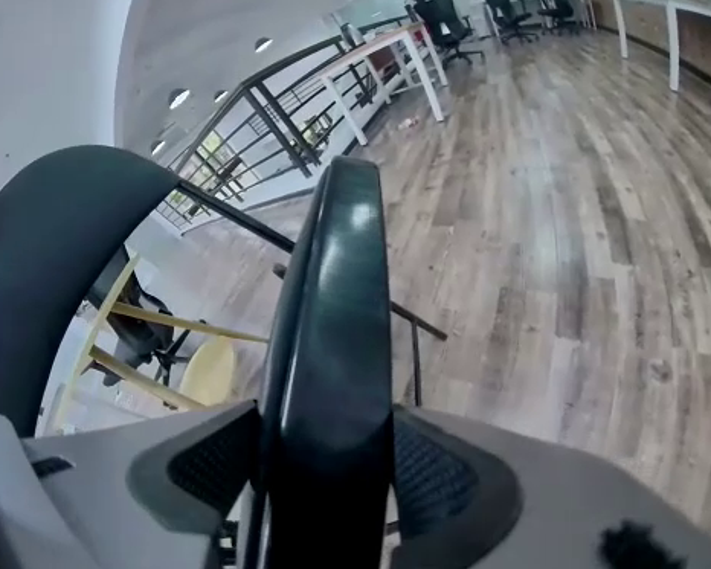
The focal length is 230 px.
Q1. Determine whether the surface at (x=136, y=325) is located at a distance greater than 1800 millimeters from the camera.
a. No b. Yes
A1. a

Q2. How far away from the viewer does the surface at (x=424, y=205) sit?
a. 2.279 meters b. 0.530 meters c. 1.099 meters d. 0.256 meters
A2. c

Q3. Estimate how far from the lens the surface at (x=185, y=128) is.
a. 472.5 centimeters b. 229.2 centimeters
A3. a

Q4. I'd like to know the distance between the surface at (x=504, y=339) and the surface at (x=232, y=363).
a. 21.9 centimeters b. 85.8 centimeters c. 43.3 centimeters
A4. b

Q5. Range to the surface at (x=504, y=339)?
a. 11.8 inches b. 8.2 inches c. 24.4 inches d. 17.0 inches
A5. c

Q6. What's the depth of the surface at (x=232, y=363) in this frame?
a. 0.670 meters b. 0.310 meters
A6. a

